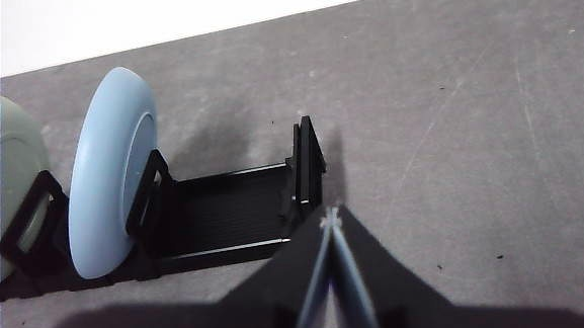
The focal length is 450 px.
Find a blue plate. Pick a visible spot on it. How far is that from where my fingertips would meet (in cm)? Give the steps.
Where the fingertips would meet: pixel (331, 216), depth ≈ 13.4 cm
Blue plate: pixel (117, 139), depth ≈ 37.1 cm
Forward = object depth - fingertip depth = 37.1 - 13.4 = 23.7 cm
Right of the fingertips ≈ -17.3 cm
Down from the fingertips ≈ -1.7 cm
Straight-line distance = √(forward² + right² + down²) = √(23.7² + (-17.3)² + (-1.7)²) = 29.4 cm
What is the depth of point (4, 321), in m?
0.459
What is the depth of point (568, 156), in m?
0.470
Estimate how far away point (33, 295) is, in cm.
47.2
